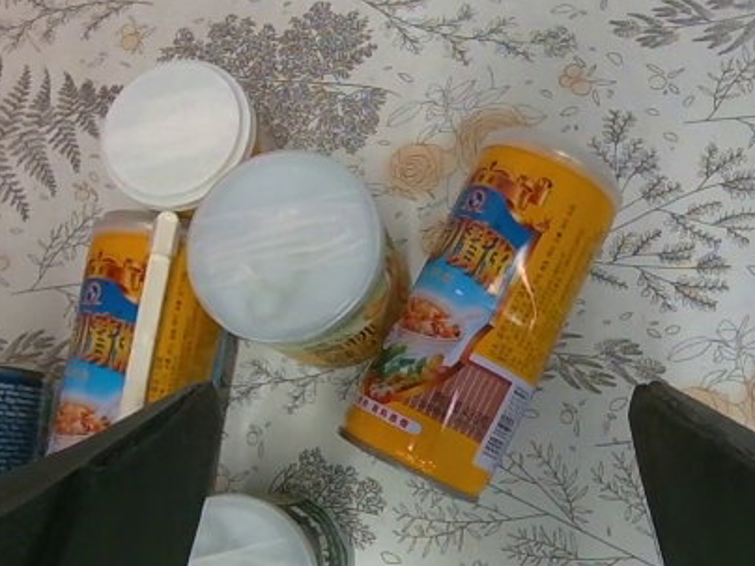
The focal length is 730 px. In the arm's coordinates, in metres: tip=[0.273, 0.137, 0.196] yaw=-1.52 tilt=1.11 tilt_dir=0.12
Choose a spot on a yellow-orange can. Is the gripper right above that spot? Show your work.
Yellow-orange can: pixel (449, 385)
Where the gripper would land: (478, 436)
Gap right in the image ~ -0.011 m
Gap up in the image ~ 0.019 m
Image right, in the arm's axes = (cos(yaw), sin(yaw)) = (cos(-1.52), sin(-1.52)) = (0.051, -0.999)
Image up, in the arm's axes = (-sin(yaw), cos(yaw)) = (0.999, 0.051)
Move = gap right * image right + gap up * image up = -0.011 * (0.051, -0.999) + 0.019 * (0.999, 0.051) = (0.018, 0.012) m
Target = tip + move = (0.273, 0.137) + (0.018, 0.012) = (0.291, 0.149) m
Distance to move = sqrt(0.018**2 + 0.012**2) = 0.022 m
Lined up (within 0.02 m)? 0.022 >= 0.02, so no
